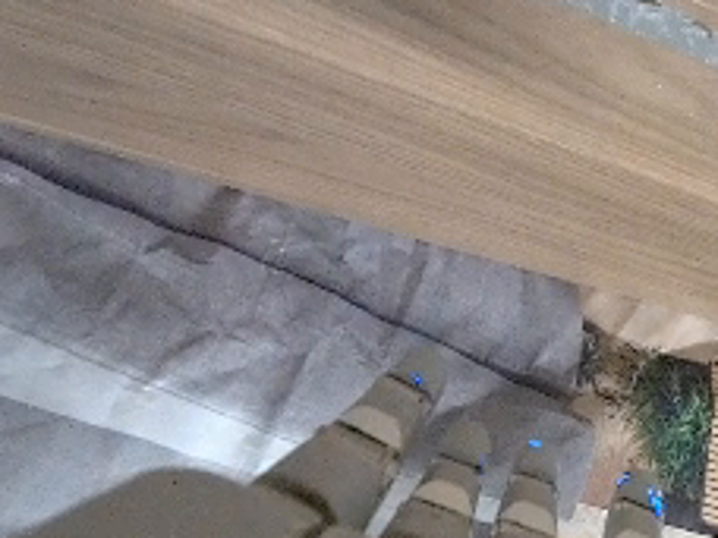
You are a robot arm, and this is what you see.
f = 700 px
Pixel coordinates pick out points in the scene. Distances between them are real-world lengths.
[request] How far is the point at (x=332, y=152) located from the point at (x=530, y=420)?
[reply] Straight-line distance, the point at (x=332, y=152) to the point at (x=530, y=420): 19.7 centimetres.
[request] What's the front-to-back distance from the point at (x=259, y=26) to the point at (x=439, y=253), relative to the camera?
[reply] Behind the point at (x=259, y=26), at a greater camera distance, sits the point at (x=439, y=253), by 17.1 centimetres.
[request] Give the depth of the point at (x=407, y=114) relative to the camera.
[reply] Looking through the camera, the point at (x=407, y=114) is about 34.9 centimetres away.
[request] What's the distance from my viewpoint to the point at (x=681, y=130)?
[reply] The camera is separated from the point at (x=681, y=130) by 29.5 centimetres.
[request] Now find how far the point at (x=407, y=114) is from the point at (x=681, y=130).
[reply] The 3D distance between the point at (x=681, y=130) and the point at (x=407, y=114) comes to 12.5 centimetres.
